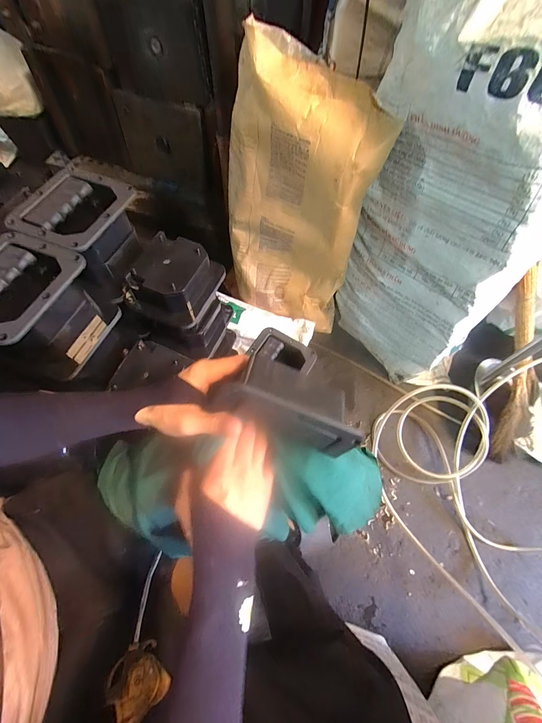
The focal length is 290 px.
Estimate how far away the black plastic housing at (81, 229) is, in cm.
48.9
